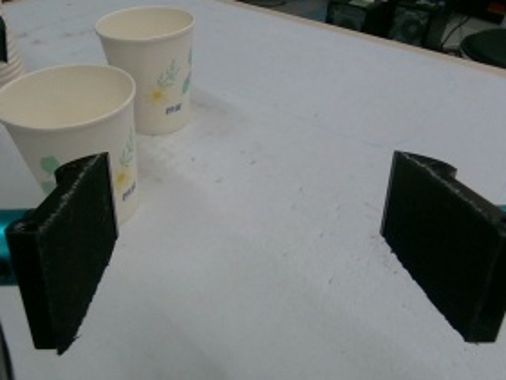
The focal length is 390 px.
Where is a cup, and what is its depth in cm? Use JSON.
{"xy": [161, 40], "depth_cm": 26.3}
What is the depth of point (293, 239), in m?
0.23
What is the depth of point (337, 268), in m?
0.22
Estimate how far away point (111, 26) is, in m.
0.30
